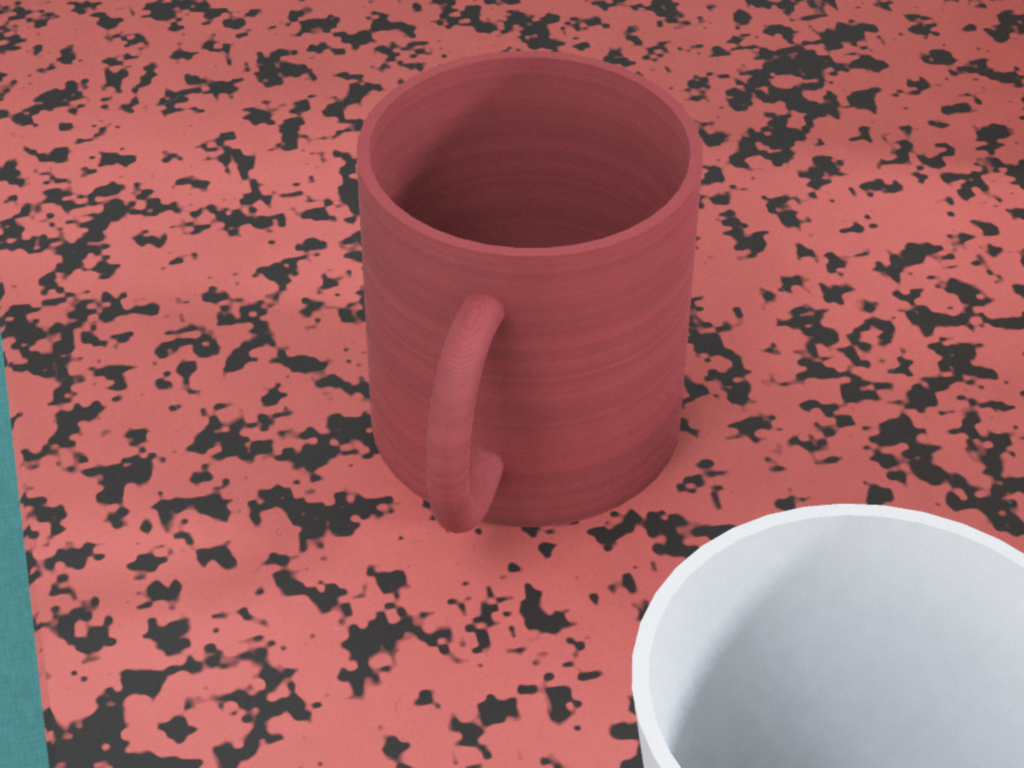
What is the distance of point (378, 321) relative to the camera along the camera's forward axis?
1.680 ft

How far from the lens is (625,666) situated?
19.52 inches

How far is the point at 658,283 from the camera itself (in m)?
0.492

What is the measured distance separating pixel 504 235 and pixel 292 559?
0.110 m

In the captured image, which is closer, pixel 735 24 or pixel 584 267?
pixel 584 267

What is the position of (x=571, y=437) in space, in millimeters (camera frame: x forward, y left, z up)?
(510, -15, -13)

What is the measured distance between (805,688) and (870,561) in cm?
3.5

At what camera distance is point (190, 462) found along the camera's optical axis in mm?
546

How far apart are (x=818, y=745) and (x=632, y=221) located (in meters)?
0.169

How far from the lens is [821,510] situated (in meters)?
0.401

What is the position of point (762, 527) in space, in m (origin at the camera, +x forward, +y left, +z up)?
(0.397, -0.048, -0.028)

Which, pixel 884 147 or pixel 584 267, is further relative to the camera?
pixel 884 147

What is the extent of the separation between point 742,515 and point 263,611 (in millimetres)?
125

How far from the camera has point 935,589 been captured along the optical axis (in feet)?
1.330

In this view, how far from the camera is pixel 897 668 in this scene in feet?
1.376

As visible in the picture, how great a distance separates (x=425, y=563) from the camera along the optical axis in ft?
1.706

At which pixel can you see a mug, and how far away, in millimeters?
(528, 311), 480 millimeters
